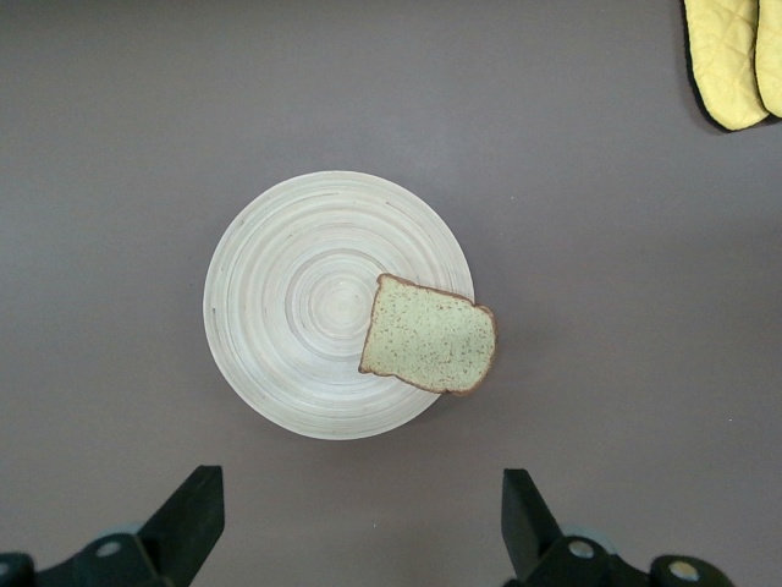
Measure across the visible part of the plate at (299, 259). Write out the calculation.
Real size ≈ 30.0 cm
Edges: (288, 428), (379, 178)
Size in the image = √((379 − 288)² + (428 − 178)²) = 266 px
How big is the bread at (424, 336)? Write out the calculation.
Real size ≈ 13.8 cm
Edges: (370, 321), (493, 356)
Size in the image = √((493 − 370)² + (356 − 321)²) = 128 px
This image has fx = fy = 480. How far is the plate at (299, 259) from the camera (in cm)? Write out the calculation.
Depth = focal length × real size ÷ size in the image = 480 × 30.0 ÷ 266 = 54.1 cm
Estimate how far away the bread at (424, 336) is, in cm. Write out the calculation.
Depth = focal length × real size ÷ size in the image = 480 × 13.8 ÷ 128 = 51.8 cm
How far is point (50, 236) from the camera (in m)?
0.540
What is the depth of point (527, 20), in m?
0.517
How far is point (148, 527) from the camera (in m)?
0.116
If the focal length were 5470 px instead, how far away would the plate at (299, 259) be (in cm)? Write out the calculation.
Depth = focal length × real size ÷ size in the image = 5470 × 30.0 ÷ 266 = 616.9 cm
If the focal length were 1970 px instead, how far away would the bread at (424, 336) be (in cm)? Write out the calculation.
Depth = focal length × real size ÷ size in the image = 1970 × 13.8 ÷ 128 = 212.4 cm
